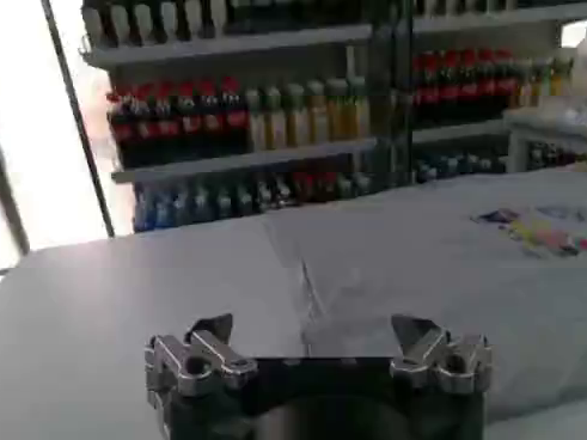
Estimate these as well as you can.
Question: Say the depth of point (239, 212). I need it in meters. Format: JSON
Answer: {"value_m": 1.40}

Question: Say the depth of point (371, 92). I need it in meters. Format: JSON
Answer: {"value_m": 1.35}

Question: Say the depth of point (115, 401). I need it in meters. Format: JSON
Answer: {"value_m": 0.29}

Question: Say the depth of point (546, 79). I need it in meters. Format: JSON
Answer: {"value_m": 1.43}

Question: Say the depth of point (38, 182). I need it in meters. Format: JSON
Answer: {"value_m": 1.84}

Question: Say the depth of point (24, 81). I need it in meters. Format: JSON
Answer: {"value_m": 1.69}

